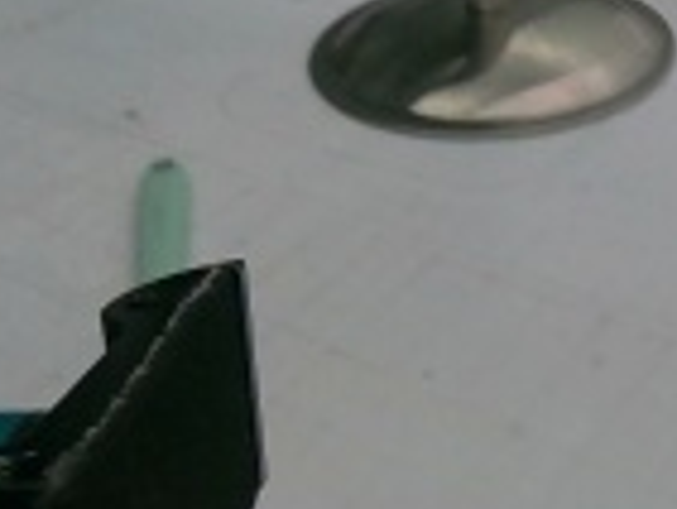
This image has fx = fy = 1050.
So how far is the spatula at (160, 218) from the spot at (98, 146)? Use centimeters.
6.9
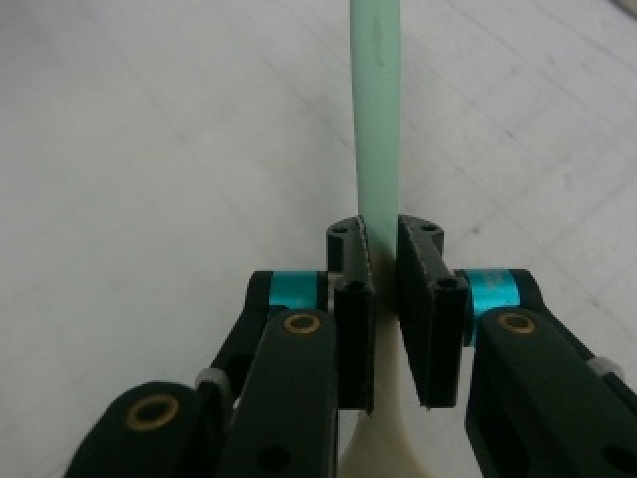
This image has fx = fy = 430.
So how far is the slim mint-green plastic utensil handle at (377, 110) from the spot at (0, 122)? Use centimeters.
17.2
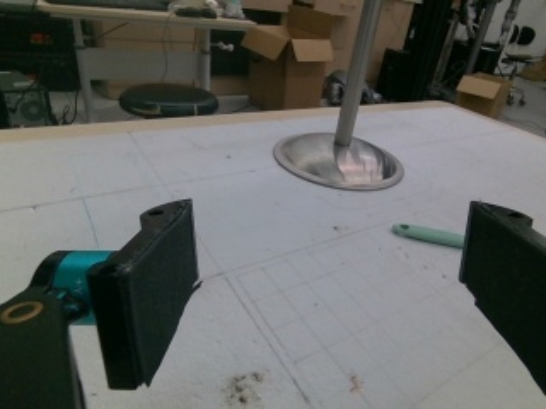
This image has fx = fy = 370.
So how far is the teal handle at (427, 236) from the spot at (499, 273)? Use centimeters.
22.6
